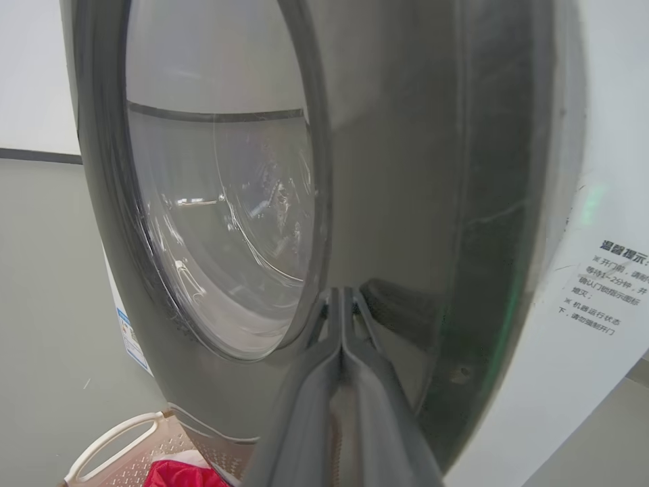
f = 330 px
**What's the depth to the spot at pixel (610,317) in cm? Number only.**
18.2

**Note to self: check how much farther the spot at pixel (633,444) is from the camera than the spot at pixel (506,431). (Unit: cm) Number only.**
35.4

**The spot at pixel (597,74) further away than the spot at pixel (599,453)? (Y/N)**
N

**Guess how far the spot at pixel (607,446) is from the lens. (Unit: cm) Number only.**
59.1

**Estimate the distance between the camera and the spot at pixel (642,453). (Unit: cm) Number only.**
58.1

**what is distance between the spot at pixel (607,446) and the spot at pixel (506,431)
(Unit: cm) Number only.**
59.7

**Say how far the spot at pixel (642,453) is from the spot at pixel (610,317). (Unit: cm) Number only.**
71.3

